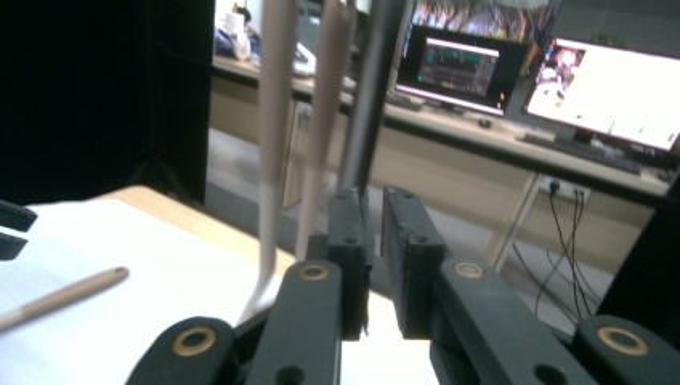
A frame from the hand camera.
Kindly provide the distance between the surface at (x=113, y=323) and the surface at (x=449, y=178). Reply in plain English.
Just about 1.45 metres.
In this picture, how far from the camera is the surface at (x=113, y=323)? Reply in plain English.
0.42 metres, roughly.
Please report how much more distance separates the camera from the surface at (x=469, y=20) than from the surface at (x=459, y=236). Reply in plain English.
The surface at (x=469, y=20) sits 1.54 metres further back.
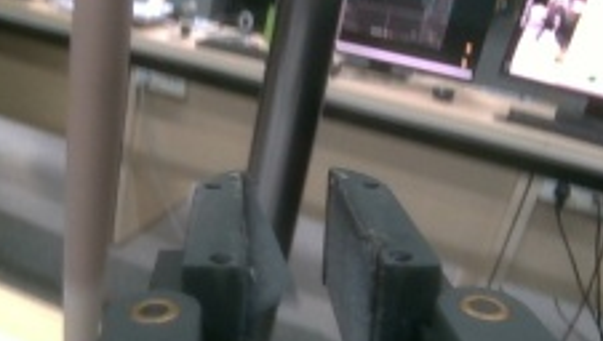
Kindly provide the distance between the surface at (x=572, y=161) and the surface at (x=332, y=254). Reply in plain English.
Just about 1.09 metres.
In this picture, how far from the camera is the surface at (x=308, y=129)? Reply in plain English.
0.17 metres, roughly.
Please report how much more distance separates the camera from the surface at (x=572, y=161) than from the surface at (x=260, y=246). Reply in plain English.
The surface at (x=572, y=161) sits 0.99 metres further back.
